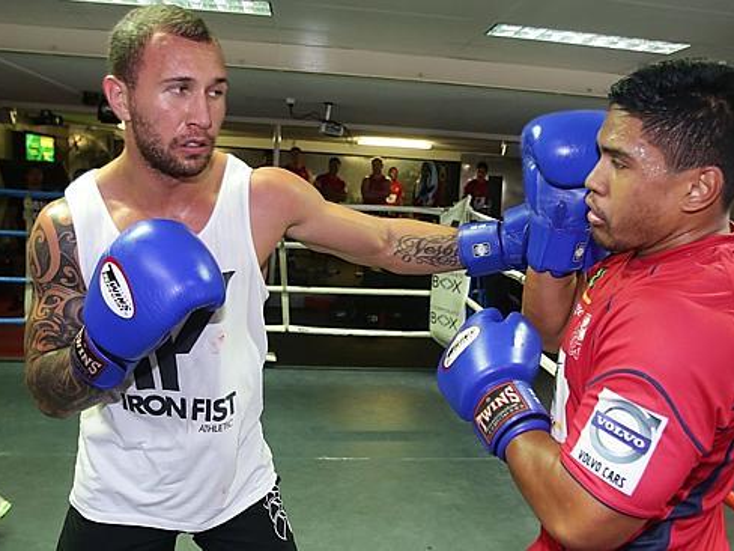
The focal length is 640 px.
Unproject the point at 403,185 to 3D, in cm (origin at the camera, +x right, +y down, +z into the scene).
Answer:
(59, -141, 1004)

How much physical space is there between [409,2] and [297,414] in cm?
239

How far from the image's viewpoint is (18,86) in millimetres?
6802

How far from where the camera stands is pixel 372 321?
6018 millimetres

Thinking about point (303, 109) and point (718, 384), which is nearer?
point (718, 384)

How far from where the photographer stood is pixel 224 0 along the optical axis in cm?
397

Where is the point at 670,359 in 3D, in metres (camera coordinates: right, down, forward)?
(0.33, 0.09, 0.68)

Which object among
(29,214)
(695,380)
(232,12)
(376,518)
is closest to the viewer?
(695,380)

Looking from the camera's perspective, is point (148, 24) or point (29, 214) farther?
point (29, 214)

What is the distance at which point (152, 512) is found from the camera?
1248mm

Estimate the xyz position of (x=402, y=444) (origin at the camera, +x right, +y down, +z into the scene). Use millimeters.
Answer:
(175, 830, 3132)

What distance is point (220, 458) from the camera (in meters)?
1.25

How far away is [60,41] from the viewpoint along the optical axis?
15.7 ft

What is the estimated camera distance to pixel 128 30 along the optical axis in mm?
1205

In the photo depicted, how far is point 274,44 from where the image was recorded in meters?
4.83

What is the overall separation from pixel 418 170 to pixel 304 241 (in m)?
8.81

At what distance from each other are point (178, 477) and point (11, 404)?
8.90 feet

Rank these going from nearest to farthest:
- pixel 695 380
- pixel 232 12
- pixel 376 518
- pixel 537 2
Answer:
pixel 695 380, pixel 376 518, pixel 537 2, pixel 232 12

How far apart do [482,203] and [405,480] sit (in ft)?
19.8

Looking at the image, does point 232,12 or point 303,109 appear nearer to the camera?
point 232,12

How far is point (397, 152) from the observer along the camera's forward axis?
32.6 ft

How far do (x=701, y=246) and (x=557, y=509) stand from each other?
1.28 ft

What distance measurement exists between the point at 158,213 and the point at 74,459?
6.46 ft
